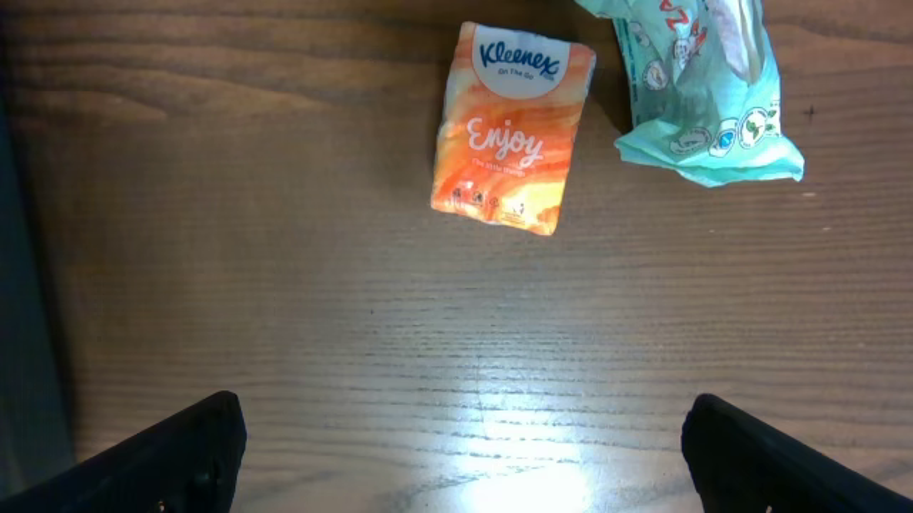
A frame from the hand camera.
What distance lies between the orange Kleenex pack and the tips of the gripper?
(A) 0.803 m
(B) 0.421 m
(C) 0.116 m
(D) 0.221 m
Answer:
(C) 0.116 m
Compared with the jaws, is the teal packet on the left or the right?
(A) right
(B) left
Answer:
(A) right
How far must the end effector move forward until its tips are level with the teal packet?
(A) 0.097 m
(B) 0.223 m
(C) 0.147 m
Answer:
(A) 0.097 m
